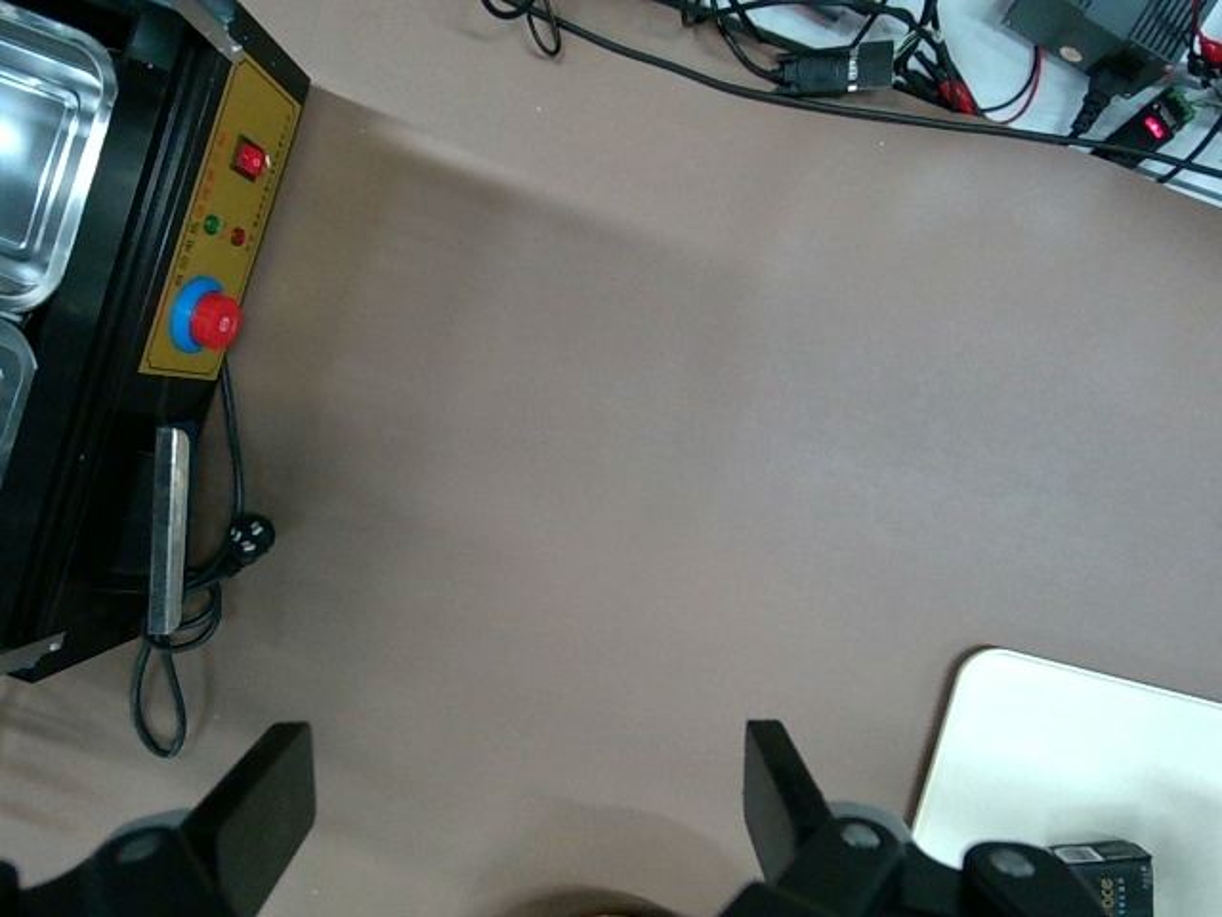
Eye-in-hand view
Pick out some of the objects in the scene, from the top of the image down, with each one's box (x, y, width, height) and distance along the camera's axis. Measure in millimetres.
- metal tray: [0, 2, 116, 311], 419 mm
- metal tray: [0, 319, 36, 162], 403 mm
- small black box: [1050, 841, 103, 76], 593 mm

